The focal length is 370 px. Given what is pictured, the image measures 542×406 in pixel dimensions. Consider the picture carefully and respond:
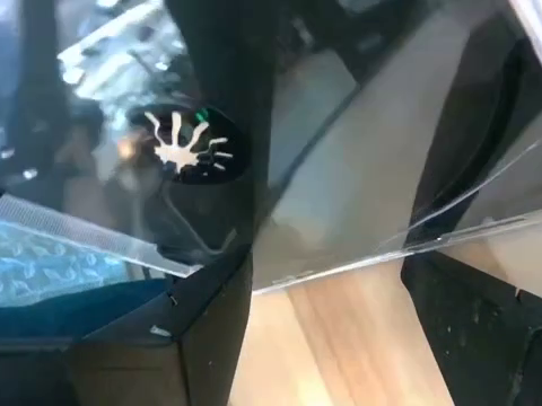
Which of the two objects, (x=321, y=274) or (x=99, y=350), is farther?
(x=321, y=274)

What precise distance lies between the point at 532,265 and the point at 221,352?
72 millimetres

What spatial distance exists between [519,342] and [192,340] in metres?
0.055

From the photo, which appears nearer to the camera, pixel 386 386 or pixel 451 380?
pixel 451 380

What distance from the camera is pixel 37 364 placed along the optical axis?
0.118 feet

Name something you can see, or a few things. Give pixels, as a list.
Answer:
- clear cover (399,169)

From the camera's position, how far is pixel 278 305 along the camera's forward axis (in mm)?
131

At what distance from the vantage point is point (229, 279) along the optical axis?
83mm

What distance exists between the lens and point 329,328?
0.118 meters

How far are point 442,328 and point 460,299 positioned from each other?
0.041ft

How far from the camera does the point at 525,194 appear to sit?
0.267ft

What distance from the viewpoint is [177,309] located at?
6.9cm

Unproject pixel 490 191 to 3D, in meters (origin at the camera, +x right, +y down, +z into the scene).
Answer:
(0.055, -0.003, 0.086)

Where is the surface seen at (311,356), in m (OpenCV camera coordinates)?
(0.014, 0.052, 0.123)

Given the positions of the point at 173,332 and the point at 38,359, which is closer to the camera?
the point at 38,359

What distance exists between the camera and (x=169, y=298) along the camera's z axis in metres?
0.074

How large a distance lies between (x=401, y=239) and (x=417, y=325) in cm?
2.5

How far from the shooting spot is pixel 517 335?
0.058m
